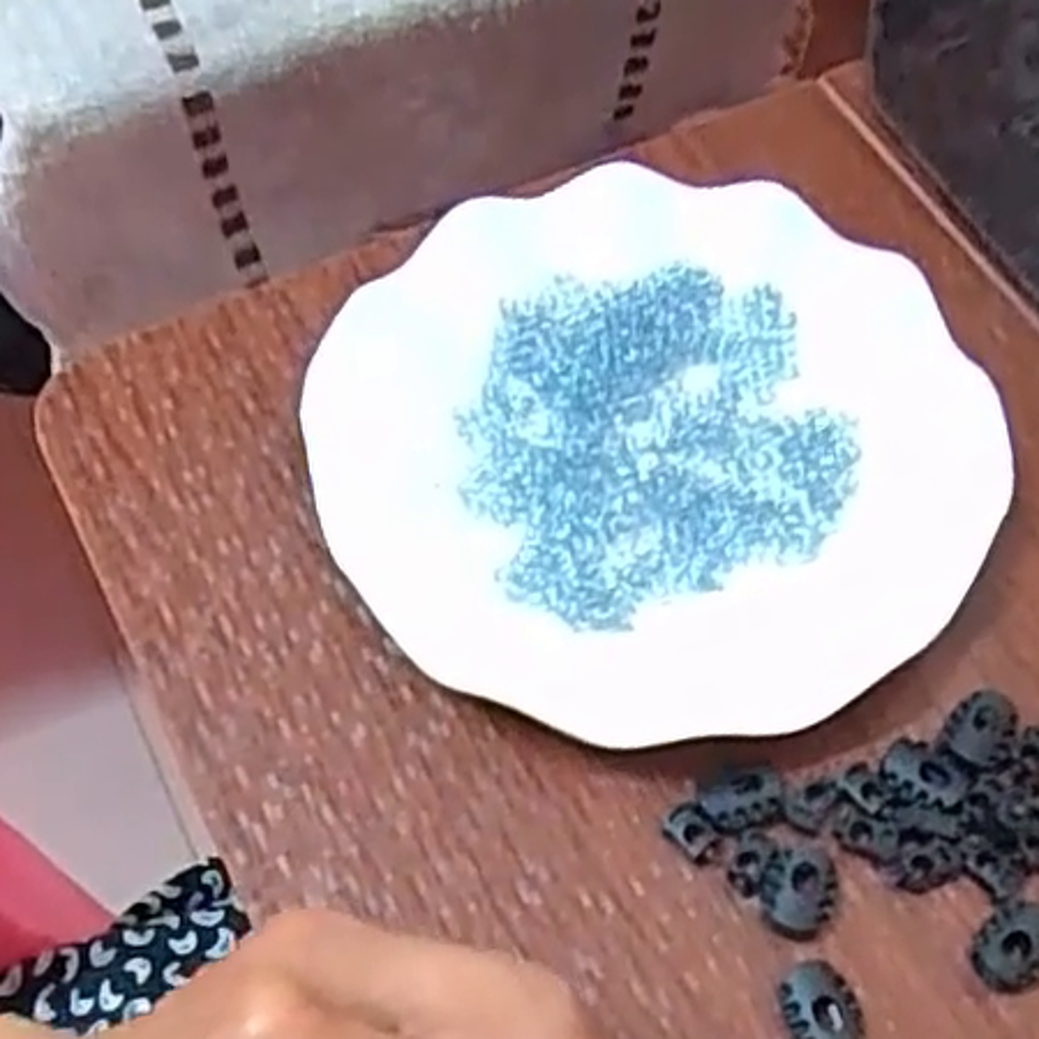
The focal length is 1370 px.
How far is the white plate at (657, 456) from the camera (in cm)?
38.8
